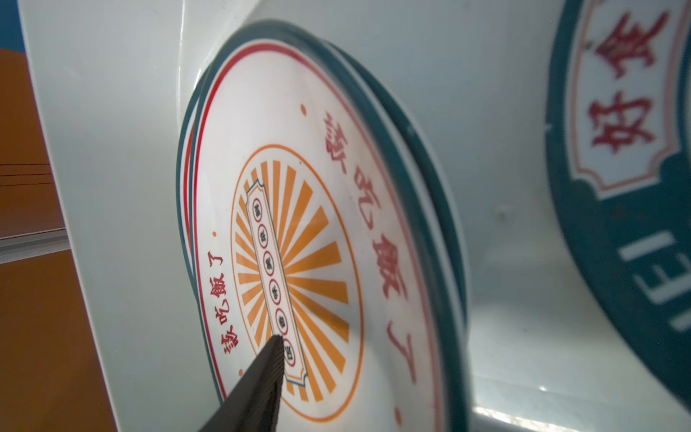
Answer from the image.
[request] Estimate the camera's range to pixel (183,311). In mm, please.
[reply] Looks like 197mm.
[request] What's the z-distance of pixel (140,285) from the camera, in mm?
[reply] It's roughly 184mm from the lens.
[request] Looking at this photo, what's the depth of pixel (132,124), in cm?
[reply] About 18.0cm.
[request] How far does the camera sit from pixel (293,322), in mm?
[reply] Estimated at 113mm.
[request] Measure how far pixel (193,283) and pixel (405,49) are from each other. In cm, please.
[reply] Just about 18.8cm.
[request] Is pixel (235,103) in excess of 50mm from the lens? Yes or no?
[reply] yes
